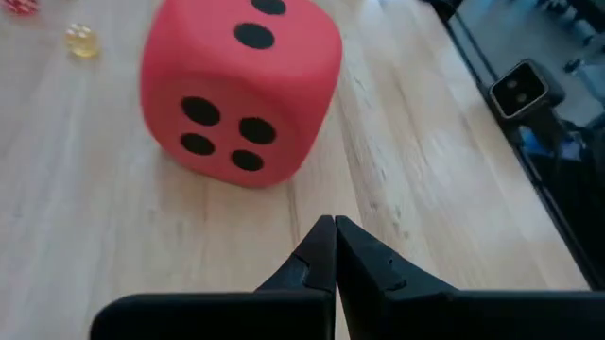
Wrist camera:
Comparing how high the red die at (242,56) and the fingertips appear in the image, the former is higher.
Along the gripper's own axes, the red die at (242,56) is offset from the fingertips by 3.4cm left, 5.7cm up and 2.7cm forward.
